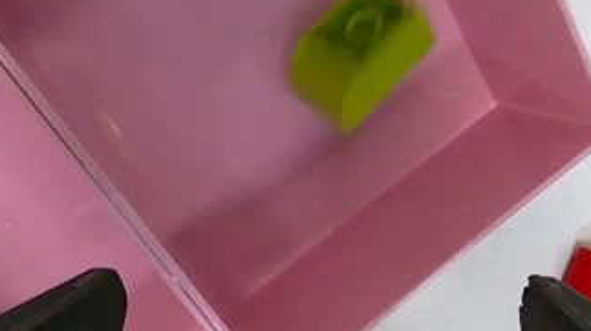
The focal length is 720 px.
### Which lateral direction should the end effector move to line up with the wider pink bin seen at (160,55)?
a) left
b) right
a) left

### Would a 5.7 centimeters advance along the gripper axis move the fingertips beyond the level of the wider pink bin seen at (160,55)?
a) Yes
b) No
b) No

